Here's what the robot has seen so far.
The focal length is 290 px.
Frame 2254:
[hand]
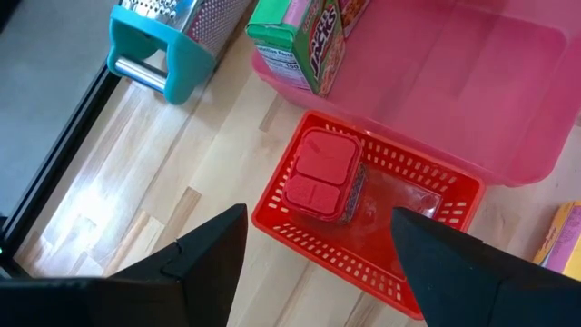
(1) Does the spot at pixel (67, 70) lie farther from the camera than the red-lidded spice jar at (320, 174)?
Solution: Yep.
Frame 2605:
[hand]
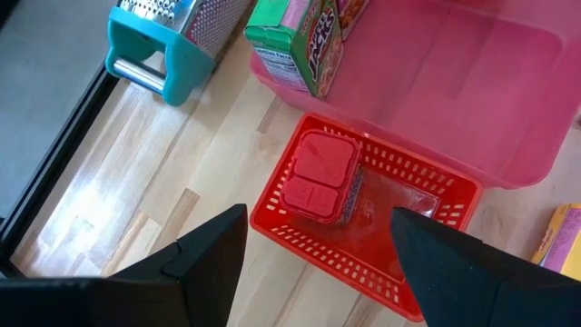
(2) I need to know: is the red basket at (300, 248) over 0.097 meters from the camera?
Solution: Yep.
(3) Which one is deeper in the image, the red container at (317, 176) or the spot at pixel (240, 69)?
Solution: The spot at pixel (240, 69).
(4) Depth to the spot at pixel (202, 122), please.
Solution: Approx. 0.355 meters.
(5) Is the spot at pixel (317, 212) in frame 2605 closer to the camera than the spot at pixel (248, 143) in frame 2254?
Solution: Yep.
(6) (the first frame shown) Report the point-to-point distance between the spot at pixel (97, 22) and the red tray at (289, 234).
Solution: Approx. 1.749 meters.
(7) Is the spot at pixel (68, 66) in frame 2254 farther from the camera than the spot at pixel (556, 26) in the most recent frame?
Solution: Yep.
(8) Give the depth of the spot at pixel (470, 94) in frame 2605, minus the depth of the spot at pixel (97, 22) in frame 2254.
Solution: -1.185 meters.
